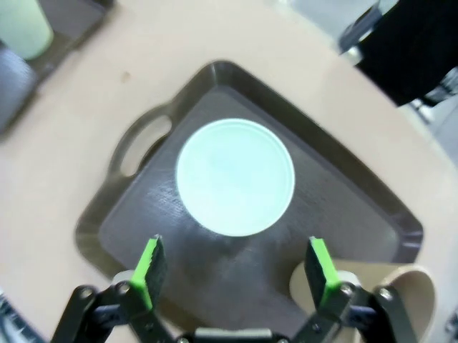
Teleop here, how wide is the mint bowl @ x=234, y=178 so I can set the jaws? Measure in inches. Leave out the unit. 4.5
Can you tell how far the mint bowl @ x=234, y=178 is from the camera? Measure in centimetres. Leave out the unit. 24.9
